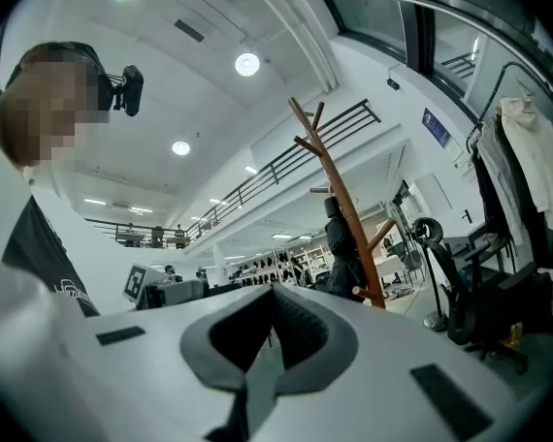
What's the camera-distance offset of point (255, 187) beyond point (305, 187)?
(A) 1.36 meters
(B) 0.92 meters
(C) 0.63 meters
Answer: B
How much distance separates the camera from point (153, 164)?
(A) 1.73 meters
(B) 2.73 meters
(C) 4.32 meters
(D) 1.09 meters
Answer: C
need distance point (361, 178) to point (215, 130)
(A) 8.03 meters
(B) 4.49 meters
Answer: B
